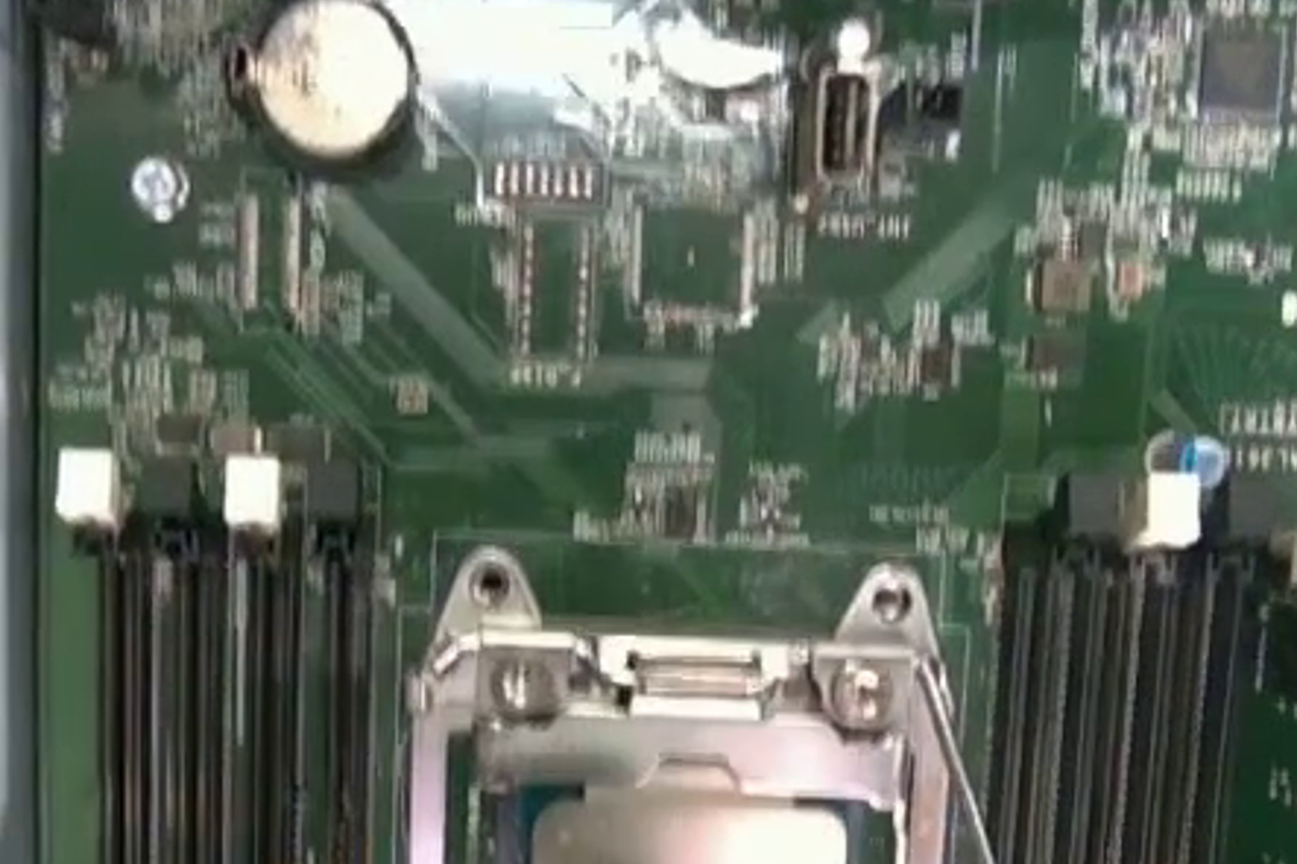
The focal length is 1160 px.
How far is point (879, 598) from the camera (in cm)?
16.5
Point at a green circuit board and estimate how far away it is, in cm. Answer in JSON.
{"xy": [707, 338], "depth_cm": 16.1}
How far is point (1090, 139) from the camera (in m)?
0.160
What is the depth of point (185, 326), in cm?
16.0
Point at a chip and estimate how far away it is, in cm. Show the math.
Location: (1239, 71)
Edge pixels: (1241, 30), (1241, 115)
Apparent size = 115 - 30 = 85 px
True size ≈ 1.2 cm
Depth = focal length × true size / apparent size = 1160 × 1.2 / 85 = 16.4 cm
